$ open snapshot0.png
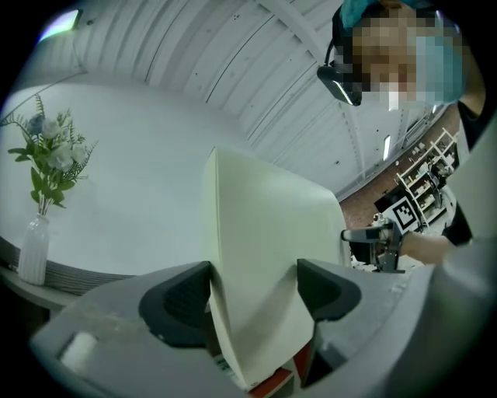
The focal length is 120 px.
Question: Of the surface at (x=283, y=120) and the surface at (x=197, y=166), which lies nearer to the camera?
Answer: the surface at (x=197, y=166)

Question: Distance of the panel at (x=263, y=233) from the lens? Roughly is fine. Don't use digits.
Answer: one hundred nine millimetres

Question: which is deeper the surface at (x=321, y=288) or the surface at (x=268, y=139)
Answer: the surface at (x=268, y=139)

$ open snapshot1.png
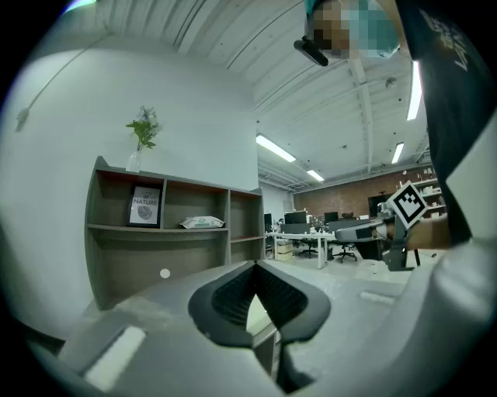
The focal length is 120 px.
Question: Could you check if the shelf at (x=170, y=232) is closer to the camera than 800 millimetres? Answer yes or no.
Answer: yes

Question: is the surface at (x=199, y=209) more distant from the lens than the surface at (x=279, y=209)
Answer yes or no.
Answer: no

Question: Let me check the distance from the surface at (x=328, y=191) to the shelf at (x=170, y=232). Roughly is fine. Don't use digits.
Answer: six thousand thirty-four millimetres

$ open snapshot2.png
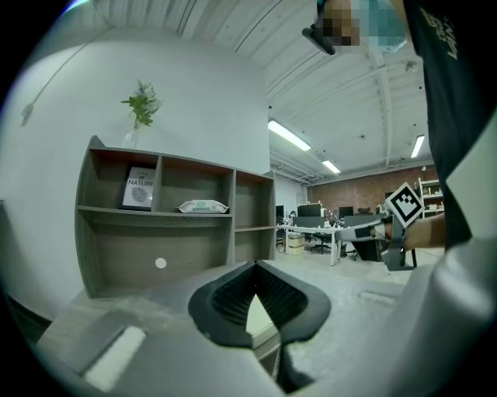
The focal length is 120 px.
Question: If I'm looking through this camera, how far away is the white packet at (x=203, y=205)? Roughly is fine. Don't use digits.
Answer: four hundred forty-eight millimetres

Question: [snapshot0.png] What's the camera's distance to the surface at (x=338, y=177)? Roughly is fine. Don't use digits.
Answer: three thousand three hundred seventy-nine millimetres

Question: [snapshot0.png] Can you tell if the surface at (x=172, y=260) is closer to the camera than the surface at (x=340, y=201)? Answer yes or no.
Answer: yes

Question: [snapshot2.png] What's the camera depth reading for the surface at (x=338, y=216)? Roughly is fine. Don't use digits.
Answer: two thousand three hundred twenty-three millimetres

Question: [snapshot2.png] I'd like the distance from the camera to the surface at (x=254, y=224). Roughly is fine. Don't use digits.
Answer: seven hundred twenty-one millimetres

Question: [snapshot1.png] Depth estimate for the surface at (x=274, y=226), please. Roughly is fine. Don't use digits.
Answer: three thousand four hundred sixty-nine millimetres

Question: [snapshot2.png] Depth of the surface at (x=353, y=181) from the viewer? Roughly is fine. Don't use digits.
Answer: four thousand ninety-seven millimetres

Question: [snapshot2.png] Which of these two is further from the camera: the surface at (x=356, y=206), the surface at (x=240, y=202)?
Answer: the surface at (x=356, y=206)

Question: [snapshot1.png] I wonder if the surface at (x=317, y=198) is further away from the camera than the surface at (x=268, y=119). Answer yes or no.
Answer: yes

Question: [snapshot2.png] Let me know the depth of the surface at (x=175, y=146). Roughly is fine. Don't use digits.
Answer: four hundred ninety-six millimetres

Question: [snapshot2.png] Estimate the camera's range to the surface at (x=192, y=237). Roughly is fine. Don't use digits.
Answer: five hundred nine millimetres

